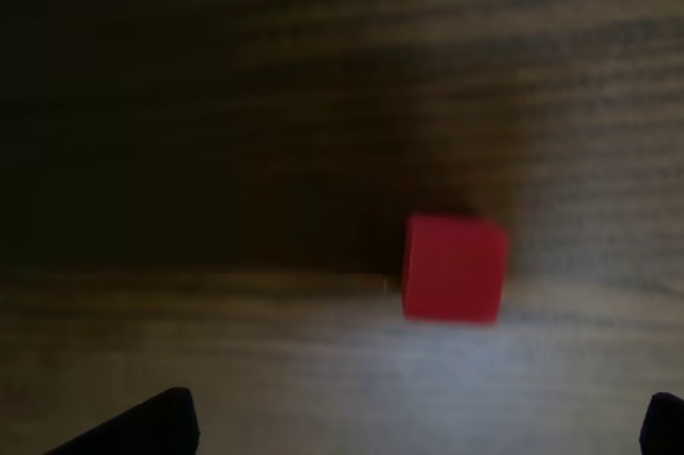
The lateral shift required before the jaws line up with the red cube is 0.010 meters right.
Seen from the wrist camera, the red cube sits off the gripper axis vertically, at 0.012 meters up.
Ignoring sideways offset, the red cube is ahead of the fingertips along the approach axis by 0.043 meters.
